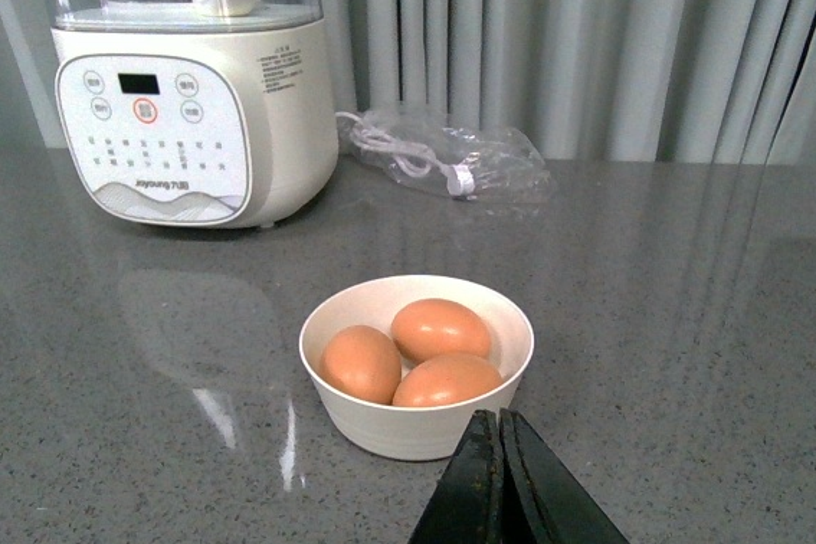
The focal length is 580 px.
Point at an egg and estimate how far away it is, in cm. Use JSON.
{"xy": [359, 361], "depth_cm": 28.1}
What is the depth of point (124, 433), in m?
0.294
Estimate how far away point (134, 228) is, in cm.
51.9
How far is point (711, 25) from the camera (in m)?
0.628
